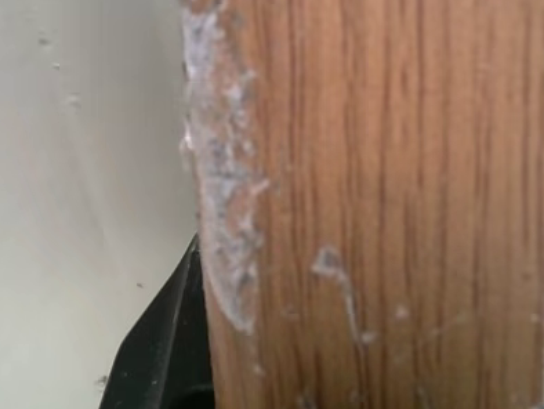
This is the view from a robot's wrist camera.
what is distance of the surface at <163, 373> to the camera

7 centimetres.

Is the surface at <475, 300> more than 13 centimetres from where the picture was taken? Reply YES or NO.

NO.

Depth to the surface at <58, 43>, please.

13 centimetres.

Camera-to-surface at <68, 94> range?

13 centimetres.

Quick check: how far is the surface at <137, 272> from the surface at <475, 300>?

11 centimetres.

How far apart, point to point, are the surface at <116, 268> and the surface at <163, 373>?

8 centimetres.

